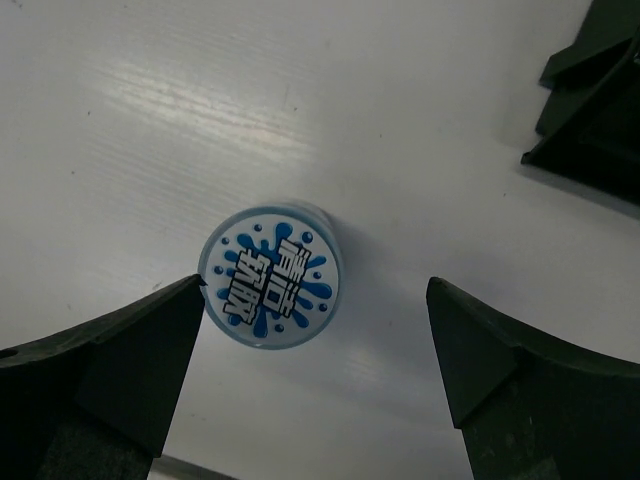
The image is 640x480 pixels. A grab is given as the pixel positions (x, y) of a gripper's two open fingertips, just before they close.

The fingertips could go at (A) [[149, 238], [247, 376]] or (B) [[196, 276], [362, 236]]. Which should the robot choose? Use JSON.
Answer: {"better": "B", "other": "slips"}

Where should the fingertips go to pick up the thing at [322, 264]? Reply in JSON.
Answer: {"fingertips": [[205, 220], [353, 307]]}

